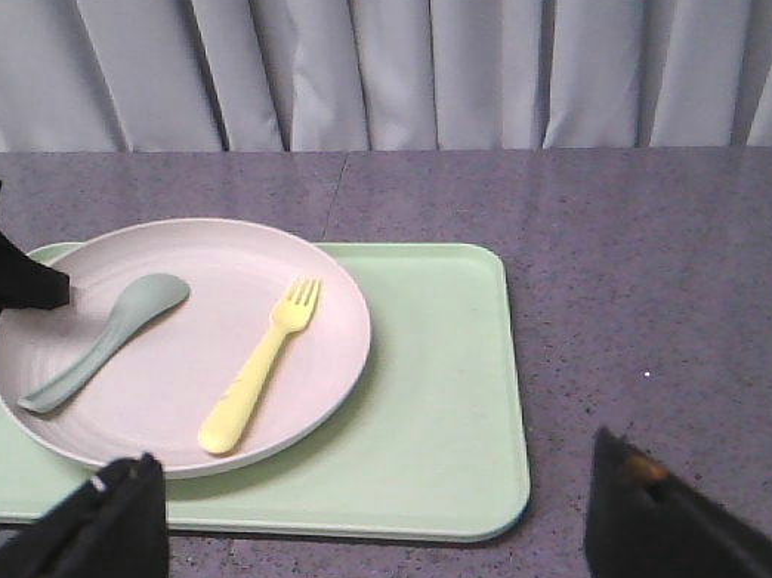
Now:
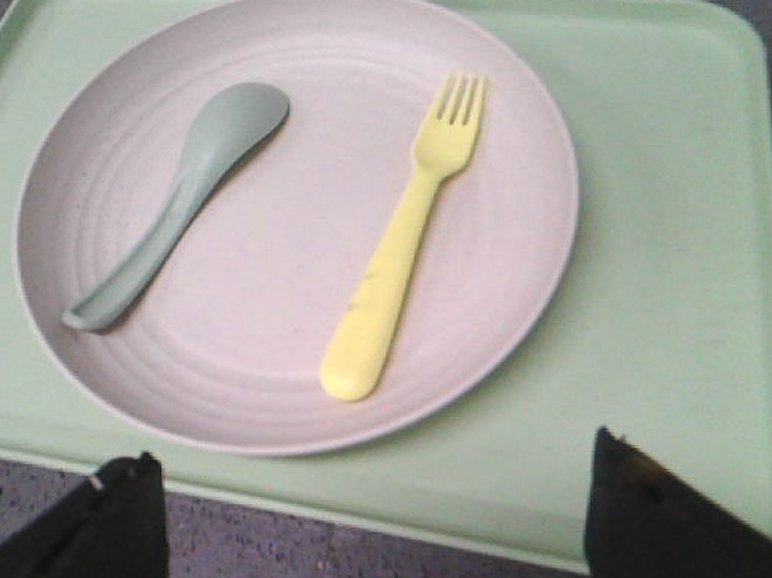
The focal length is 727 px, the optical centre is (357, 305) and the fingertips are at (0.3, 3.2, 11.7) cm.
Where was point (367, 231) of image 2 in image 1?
[237, 360]
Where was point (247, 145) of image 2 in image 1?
[158, 310]
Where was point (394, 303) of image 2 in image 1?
[253, 395]
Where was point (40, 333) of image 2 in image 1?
[9, 409]
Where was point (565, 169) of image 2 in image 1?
[364, 327]
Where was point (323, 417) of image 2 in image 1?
[200, 466]
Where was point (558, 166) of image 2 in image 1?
[360, 325]
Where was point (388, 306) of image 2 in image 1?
[248, 397]
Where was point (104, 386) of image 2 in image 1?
[53, 444]
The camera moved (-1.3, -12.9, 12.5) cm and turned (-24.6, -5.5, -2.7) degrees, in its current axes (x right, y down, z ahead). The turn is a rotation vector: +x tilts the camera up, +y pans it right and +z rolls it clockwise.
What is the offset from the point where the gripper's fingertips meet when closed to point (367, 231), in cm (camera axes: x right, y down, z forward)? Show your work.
Same point in image 1: (237, 360)
Lens distortion: small
Without the rotation = (237, 360) rotated by (24.6, 5.5, 2.7) degrees = (309, 33)
Parallax in y = 33 - 231 = -198 px
Pixels from centre = 33 - 305 = -272 px
Depth = (focal length × move down - pixels from centre × move ahead) / parallax = (727 × (-12.9) - (-272) × 12.5) / (-198) = (-9378.3 - (-3400)) / (-198) = -5978.3 / (-198) = 30.2 cm
Right of the camera = (x - centre x) × depth / focal length = (367 - 357) × 30.2 / 727 = 0.4 cm
Down from the camera = (y - centre y) × depth / focal length = (231 - 305) × 30.2 / 727 = -3.1 cm
Offset = (right, down, depth) - fingertips = (0.4, -3.1, 30.2) - (0.3, 3.2, 11.7) = (0.1, -6.3, 18.5) cm
Between the fingers? no
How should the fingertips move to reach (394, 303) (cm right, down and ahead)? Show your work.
Same point in image 1: (253, 395)
Lens distortion: small
Without the rotation = (253, 395) rotated by (24.6, 5.5, 2.7) degrees = (325, 72)
Parallax in y = 72 - 303 = -231 px
Pixels from centre = 72 - 305 = -233 px
Depth = (focal length × move down - pixels from centre × move ahead) / parallax = (727 × (-12.9) - (-233) × 12.5) / (-231) = (-9378.3 - (-2912.5)) / (-231) = -6465.8 / (-231) = 28.0 cm
Right of the camera = (x - centre x) × depth / focal length = (394 - 357) × 28.0 / 727 = 1.4 cm
Down from the camera = (y - centre y) × depth / focal length = (303 - 305) × 28.0 / 727 = -0.1 cm
Offset = (right, down, depth) - fingertips = (1.4, -0.1, 28.0) - (0.3, 3.2, 11.7) = (1.1, -3.3, 16.3) cm
Between the fingers? no
